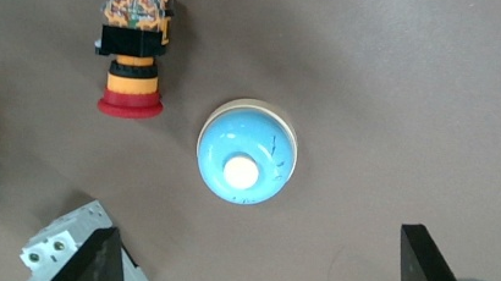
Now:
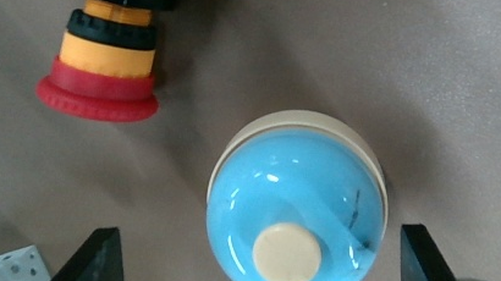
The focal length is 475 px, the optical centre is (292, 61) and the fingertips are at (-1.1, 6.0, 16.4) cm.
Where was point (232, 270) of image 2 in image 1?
[215, 188]
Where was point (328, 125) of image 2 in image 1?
[256, 104]
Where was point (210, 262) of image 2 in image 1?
[202, 189]
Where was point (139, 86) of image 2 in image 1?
[152, 98]
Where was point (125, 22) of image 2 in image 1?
[141, 65]
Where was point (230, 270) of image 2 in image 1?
[214, 188]
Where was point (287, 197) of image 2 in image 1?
[238, 144]
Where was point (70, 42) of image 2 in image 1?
[112, 78]
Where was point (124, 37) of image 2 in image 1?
[141, 73]
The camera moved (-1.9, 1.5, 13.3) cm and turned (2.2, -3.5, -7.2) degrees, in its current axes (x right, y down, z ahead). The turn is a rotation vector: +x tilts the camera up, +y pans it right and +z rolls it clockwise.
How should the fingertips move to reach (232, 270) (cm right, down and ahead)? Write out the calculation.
In image 1: (215, 188)
Lens distortion: small
With the camera's turn undone = (215, 188) rotated by (-2.2, 3.5, 7.2) degrees = (227, 198)
Shift in y = 198 - 270 = -72 px
Pixels from centre = 198 - 61 = 137 px
Depth = (focal length * move down - pixels from centre * move ahead) / shift = (475 * 1.5 - 137 * 13.3) / (-72) = (712.5 - 1822.1) / (-72) = -1109.6 / (-72) = 15.4 cm
Right of the camera = (x - centre x) * depth / focal length = (232 - 292) * 15.4 / 475 = -1.9 cm
Down from the camera = (y - centre y) * depth / focal length = (270 - 61) * 15.4 / 475 = 6.8 cm
Offset = (right, down, depth) - fingertips = (-1.9, 6.8, 15.4) - (-1.1, 6.0, 16.4) = (-0.8, 0.8, -1.0) cm
Is that point where the fingertips would close? yes
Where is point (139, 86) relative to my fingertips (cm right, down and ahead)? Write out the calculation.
In image 1: (152, 98)
Lens distortion: small
With the camera's turn undone = (152, 98) rotated by (-2.2, 3.5, 7.2) degrees = (178, 100)
Shift in x = 178 - 139 = 39 px
Pixels from centre = 178 - 292 = -114 px
Depth = (focal length * move right - pixels from centre * move ahead) / shift = (475 * (-1.9) - (-114) * 13.3) / 39 = (-902.5 - (-1516.2)) / 39 = 613.7 / 39 = 15.7 cm
Right of the camera = (x - centre x) * depth / focal length = (139 - 292) * 15.7 / 475 = -5.1 cm
Down from the camera = (y - centre y) * depth / focal length = (86 - 61) * 15.7 / 475 = 0.8 cm
Offset = (right, down, depth) - fingertips = (-5.1, 0.8, 15.7) - (-1.1, 6.0, 16.4) = (-4.0, -5.2, -0.7) cm
Is that point where the fingertips would close? no
